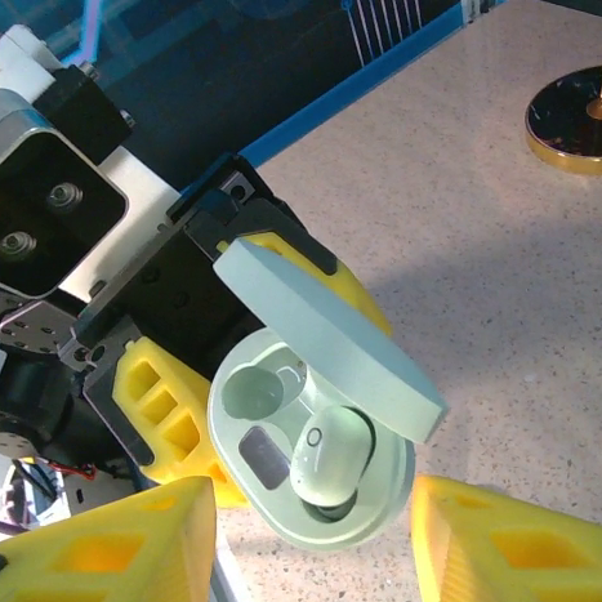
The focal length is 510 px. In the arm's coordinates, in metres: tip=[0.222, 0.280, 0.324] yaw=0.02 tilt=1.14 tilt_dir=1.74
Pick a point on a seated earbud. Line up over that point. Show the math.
Seated earbud: at (328, 459)
Going straight down, the gripper lands at: (337, 525)
Offset right in the image: about 0.001 m
Offset up in the image: about 0.011 m
Image right, in the arm's axes = (cos(yaw), sin(yaw)) = (cos(0.02), sin(0.02)) = (1.000, 0.020)
Image up, in the arm's axes = (-sin(yaw), cos(yaw)) = (-0.020, 1.000)
Move = offset right * image right + offset up * image up = 0.001 * (1.000, 0.020) + 0.011 * (-0.020, 1.000) = (0.001, 0.011) m
New position = tip + move = (0.222, 0.280) + (0.001, 0.011) = (0.223, 0.291) m
Length of the move = sqrt(0.001^2 + 0.011^2) = 0.011 m
Already lined up (within 0.02 m)? 0.011 < 0.02, so yes
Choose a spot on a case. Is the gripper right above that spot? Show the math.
Case: at (264, 459)
Going straight down, the gripper lands at: (337, 525)
Offset right in the image: about -0.017 m
Offset up in the image: about 0.016 m
Image right, in the arm's axes = (cos(yaw), sin(yaw)) = (cos(0.02), sin(0.02)) = (1.000, 0.020)
Image up, in the arm's axes = (-sin(yaw), cos(yaw)) = (-0.020, 1.000)
Move = offset right * image right + offset up * image up = -0.017 * (1.000, 0.020) + 0.016 * (-0.020, 1.000) = (-0.017, 0.016) m
New position = tip + move = (0.222, 0.280) + (-0.017, 0.016) = (0.205, 0.296) m
Length of the move = sqrt((-0.017)^2 + 0.016^2) = 0.023 m
Lined up (within 0.02 m)? 0.023 >= 0.02, so no
